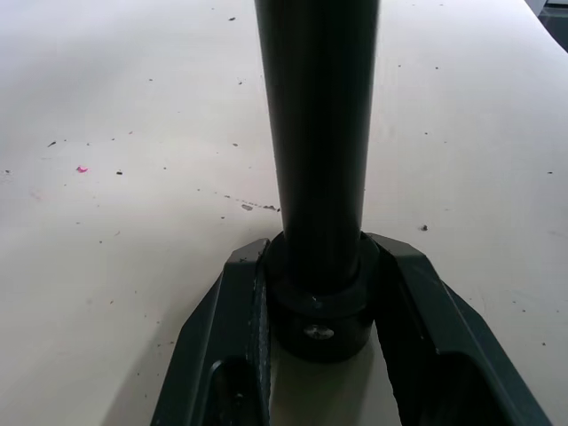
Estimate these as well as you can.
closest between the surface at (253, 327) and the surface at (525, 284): The surface at (253, 327).
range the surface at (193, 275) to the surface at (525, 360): 9.6cm.
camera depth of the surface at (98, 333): 9.7cm.
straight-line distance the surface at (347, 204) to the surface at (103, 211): 10.2cm.
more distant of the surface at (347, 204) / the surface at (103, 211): The surface at (103, 211).
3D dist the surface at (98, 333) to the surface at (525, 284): 12.9cm.
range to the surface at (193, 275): 10.9cm.
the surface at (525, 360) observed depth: 9.2cm.
